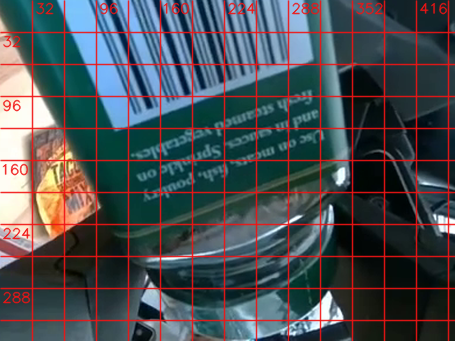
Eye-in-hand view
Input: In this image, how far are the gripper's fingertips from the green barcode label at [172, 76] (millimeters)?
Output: 60 millimetres
